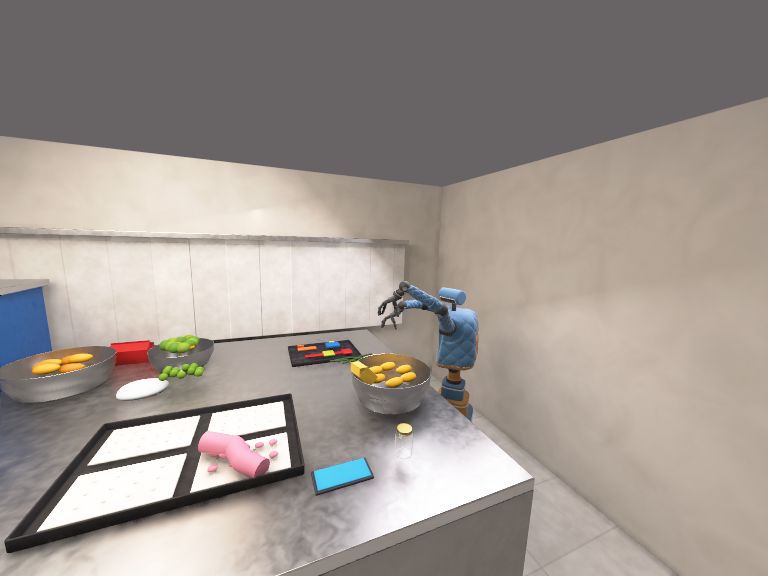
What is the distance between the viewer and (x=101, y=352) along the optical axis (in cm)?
224.3

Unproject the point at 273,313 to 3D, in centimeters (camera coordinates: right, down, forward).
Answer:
(-117.9, 27.2, 311.5)

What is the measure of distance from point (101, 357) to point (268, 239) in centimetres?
158.0

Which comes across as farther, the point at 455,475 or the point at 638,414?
the point at 638,414

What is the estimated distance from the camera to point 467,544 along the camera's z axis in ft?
4.022

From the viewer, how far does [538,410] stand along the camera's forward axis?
255.9 centimetres

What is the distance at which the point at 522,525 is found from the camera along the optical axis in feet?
4.429

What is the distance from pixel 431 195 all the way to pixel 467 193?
54.8cm

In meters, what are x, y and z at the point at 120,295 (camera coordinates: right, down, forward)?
(-2.342, 0.067, 2.595)

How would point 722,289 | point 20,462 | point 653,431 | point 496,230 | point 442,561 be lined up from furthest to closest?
point 496,230
point 653,431
point 722,289
point 20,462
point 442,561

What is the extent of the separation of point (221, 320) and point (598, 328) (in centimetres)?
327.3

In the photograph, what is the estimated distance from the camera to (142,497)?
45.05 inches

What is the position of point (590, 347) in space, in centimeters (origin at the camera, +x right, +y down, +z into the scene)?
(150.6, 43.4, 213.0)

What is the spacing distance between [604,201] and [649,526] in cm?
210.5

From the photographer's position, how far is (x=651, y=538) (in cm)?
182.5

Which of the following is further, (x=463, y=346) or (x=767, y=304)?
(x=463, y=346)

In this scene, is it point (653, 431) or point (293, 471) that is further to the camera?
point (653, 431)

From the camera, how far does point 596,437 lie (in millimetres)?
2112

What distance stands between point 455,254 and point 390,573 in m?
3.027

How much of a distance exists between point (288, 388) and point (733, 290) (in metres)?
2.595

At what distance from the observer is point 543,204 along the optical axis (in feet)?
8.026

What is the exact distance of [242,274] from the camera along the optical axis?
294.1 centimetres

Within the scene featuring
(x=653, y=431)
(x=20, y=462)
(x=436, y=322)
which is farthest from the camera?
(x=436, y=322)
